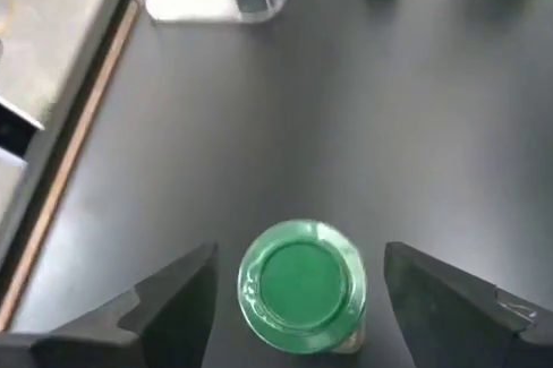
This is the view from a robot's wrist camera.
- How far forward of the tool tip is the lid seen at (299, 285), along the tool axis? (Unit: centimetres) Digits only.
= 0.7
